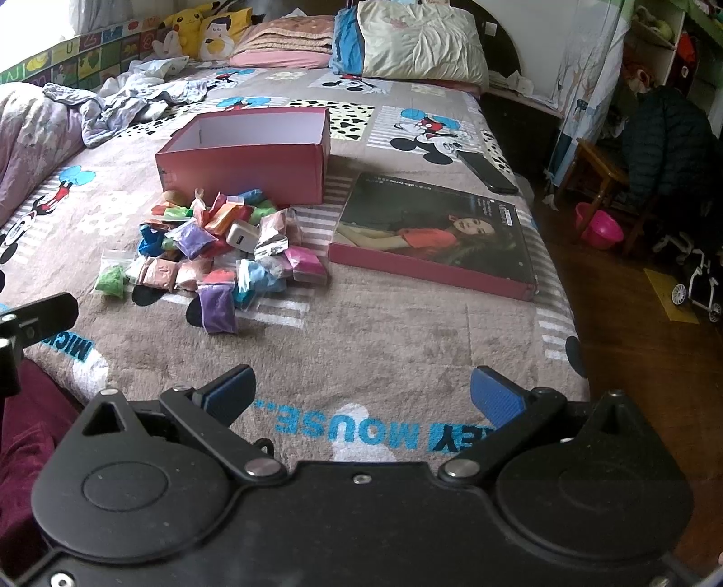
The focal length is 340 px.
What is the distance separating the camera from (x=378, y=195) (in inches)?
19.92

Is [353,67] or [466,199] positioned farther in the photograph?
[353,67]

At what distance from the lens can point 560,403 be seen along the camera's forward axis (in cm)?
7.5

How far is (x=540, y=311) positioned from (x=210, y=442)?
1.476 feet

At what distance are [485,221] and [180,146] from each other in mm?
553

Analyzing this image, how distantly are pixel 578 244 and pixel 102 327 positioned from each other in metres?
1.800

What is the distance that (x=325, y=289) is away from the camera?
1.347 feet

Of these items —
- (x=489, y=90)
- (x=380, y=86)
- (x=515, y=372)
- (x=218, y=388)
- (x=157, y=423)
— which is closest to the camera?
(x=157, y=423)

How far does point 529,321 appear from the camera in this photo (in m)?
0.402

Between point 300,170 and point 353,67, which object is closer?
point 300,170

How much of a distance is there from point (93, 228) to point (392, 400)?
0.585 metres

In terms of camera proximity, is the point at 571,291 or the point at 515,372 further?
the point at 571,291

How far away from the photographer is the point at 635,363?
97.7 centimetres

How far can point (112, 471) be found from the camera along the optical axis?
4.4cm

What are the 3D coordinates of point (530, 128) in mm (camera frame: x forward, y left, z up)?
(1514, -908, 884)

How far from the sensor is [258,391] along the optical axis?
1.084 feet

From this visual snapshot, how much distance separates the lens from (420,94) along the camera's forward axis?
1.078 m

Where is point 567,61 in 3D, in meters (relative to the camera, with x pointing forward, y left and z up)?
(1.297, -1.150, 1.295)

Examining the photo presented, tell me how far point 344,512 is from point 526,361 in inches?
14.85

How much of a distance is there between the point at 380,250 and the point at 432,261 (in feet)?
0.219

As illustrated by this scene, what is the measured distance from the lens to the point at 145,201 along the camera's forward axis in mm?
520

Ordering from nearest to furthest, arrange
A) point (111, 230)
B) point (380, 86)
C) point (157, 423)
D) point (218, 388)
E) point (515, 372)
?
1. point (157, 423)
2. point (218, 388)
3. point (515, 372)
4. point (111, 230)
5. point (380, 86)

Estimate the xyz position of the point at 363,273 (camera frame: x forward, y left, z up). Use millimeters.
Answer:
(431, 0, 22)
